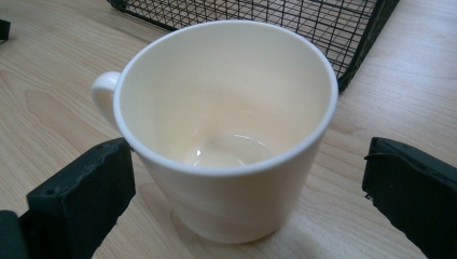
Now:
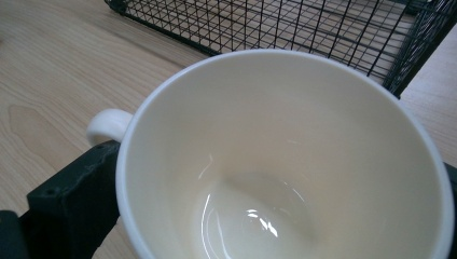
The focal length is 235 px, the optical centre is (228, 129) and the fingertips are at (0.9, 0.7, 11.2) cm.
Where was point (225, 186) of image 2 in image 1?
[211, 145]
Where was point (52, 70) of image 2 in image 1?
[61, 61]
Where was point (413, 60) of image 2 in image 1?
[367, 37]
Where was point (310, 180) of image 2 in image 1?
[276, 133]
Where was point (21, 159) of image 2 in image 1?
[37, 132]
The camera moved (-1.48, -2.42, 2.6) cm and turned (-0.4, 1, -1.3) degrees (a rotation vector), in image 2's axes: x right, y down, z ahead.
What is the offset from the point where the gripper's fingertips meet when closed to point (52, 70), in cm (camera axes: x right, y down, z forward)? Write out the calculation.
In image 1: (61, 61)
Lens distortion: small
Without the rotation = (61, 61) rotated by (0.4, -1, 1.3) degrees = (56, 54)
Disparity in y = 54 − 70 = -16 px
Pixels from centre = 54 − 129 = -75 px
Depth = (focal length × move down − pixels from centre × move ahead) / disparity = (235 × (-2.42) − (-75) × 2.6) / (-16) = (-568.7 − (-195)) / (-16) = -373.7 / (-16) = 23.4 cm
Right of the camera ≈ -17.7 cm
Down from the camera ≈ -5.9 cm
Offset = (right, down, depth) − fingertips = (-17.7, -5.9, 23.4) − (0.9, 0.7, 11.2) = (-18.6, -6.6, 12.2) cm
Would closing now pinch that exact spot? no
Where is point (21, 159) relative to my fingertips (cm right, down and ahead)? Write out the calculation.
In image 1: (37, 132)
Lens distortion: small
Without the rotation = (37, 132) rotated by (0.4, -1, 1.3) degrees = (30, 126)
Disparity in y = 126 − 159 = -33 px
Pixels from centre = 126 − 129 = -3 px
Depth = (focal length × move down − pixels from centre × move ahead) / disparity = (235 × (-2.42) − (-3) × 2.6) / (-33) = (-568.7 − (-7.8)) / (-33) = -560.9 / (-33) = 17.0 cm
Right of the camera = (x − centre x) × depth / focal length = (21 − 228) × 17.0 / 235 = -15.0 cm
Down from the camera = (y − centre y) × depth / focal length = (159 − 129) × 17.0 / 235 = 2.2 cm
Offset = (right, down, depth) − fingertips = (-15.0, 2.2, 17.0) − (0.9, 0.7, 11.2) = (-15.9, 1.5, 5.8) cm
Would closing now pinch that exact spot? no
